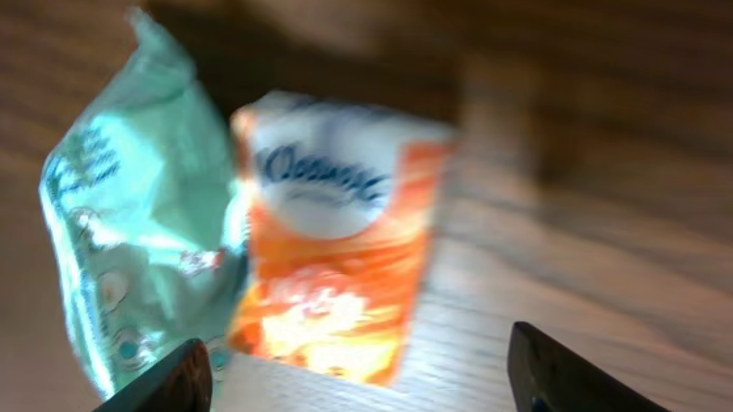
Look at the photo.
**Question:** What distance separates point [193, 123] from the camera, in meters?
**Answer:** 0.110

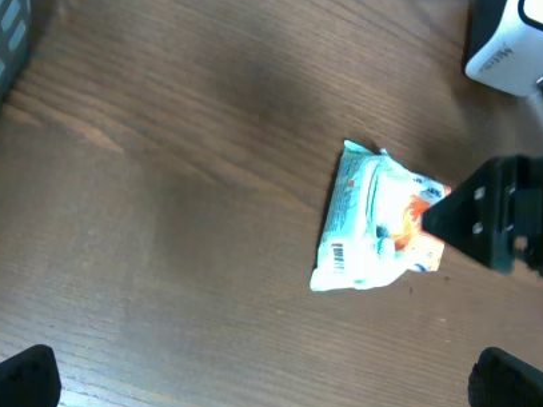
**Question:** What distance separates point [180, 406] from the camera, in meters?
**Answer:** 0.304

